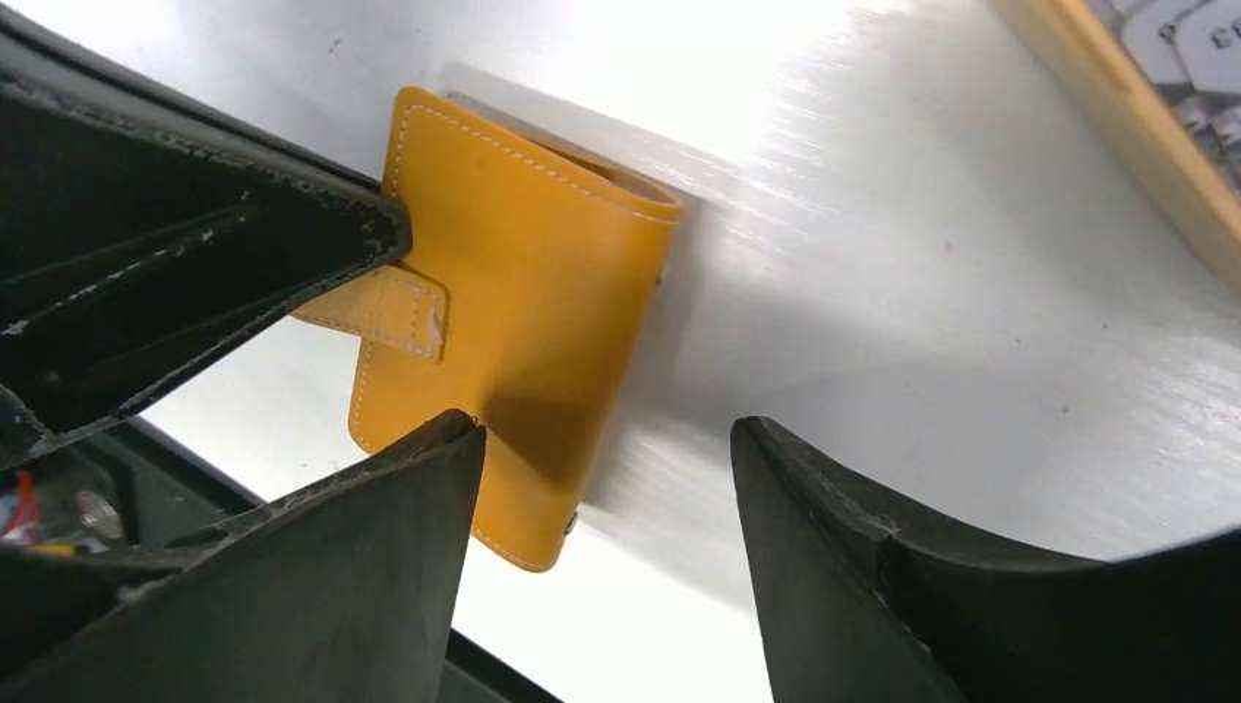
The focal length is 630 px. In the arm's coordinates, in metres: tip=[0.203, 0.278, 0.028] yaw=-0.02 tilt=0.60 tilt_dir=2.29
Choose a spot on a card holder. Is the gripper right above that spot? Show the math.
Card holder: pixel (498, 321)
Spot straight below the gripper: (609, 420)
Offset right in the image ≈ -0.027 m
Offset up in the image ≈ 0.021 m
Image right, in the arm's axes = (cos(yaw), sin(yaw)) = (cos(-0.02), sin(-0.02)) = (1.000, -0.020)
Image up, in the arm's axes = (-sin(yaw), cos(yaw)) = (0.020, 1.000)
Move = offset right · image right + offset up · image up = -0.027 · (1.000, -0.020) + 0.021 · (0.020, 1.000) = (-0.027, 0.022) m
Goal = tip + move = (0.203, 0.278) + (-0.027, 0.022) = (0.176, 0.300) m
Distance to move = √((-0.027)² + 0.022²) = 0.035 m
Lined up (within 0.02 m)? 0.035 ≥ 0.02, so no
